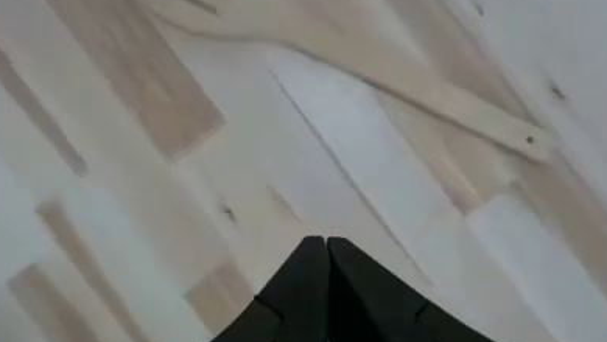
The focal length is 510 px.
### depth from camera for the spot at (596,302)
340 mm

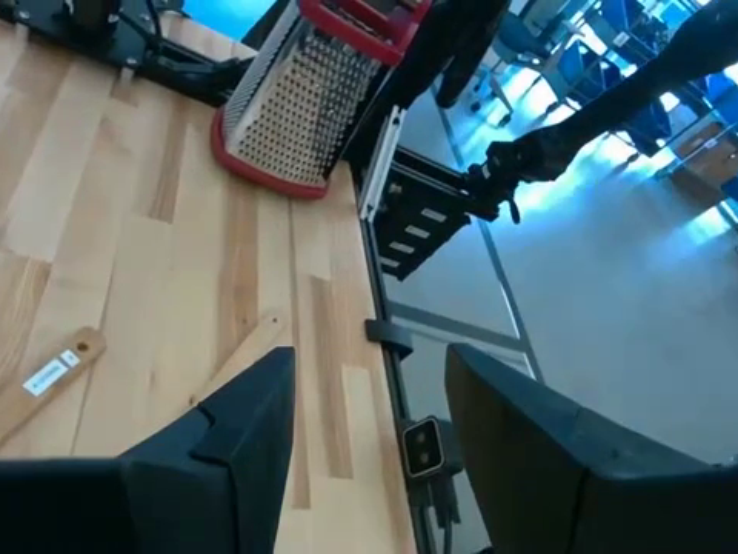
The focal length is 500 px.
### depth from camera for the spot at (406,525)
424 mm

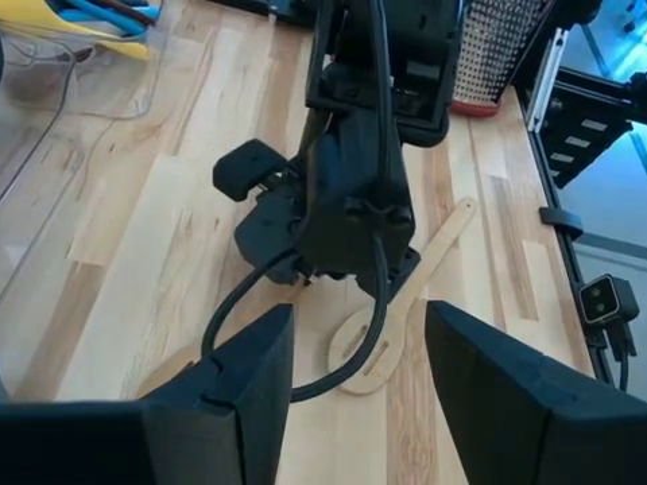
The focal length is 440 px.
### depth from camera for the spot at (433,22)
234 mm

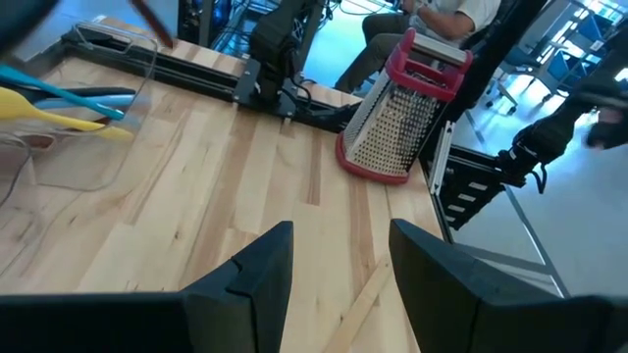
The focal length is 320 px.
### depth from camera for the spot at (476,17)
1590 mm

